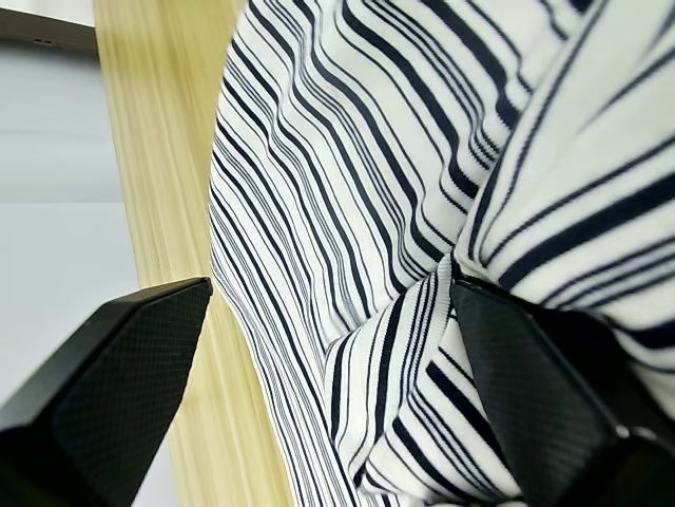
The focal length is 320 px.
How far do you reckon the spot at pixel (358, 378) is from the spot at pixel (368, 59)?
A: 0.11m
B: 0.18m
C: 0.07m
Answer: A
Which sits in front relative to the camera, the spot at pixel (550, 158) or the spot at pixel (357, 239)?
A: the spot at pixel (550, 158)
B: the spot at pixel (357, 239)
Answer: A
farther from camera: the spot at pixel (417, 139) or the spot at pixel (501, 40)?
A: the spot at pixel (501, 40)
B: the spot at pixel (417, 139)
Answer: B
Tell me how far into the scene the spot at pixel (368, 59) sits, measured from the camera.
A: 0.06m
B: 0.11m
Answer: B
Is the spot at pixel (464, 390) set back farther from the camera than the spot at pixel (358, 378)?
A: Yes
B: No
Answer: B
For the log: distance between the spot at pixel (501, 40) and the spot at pixel (357, 239)?
A: 0.07m
B: 0.03m
C: 0.02m
D: 0.05m
Answer: A
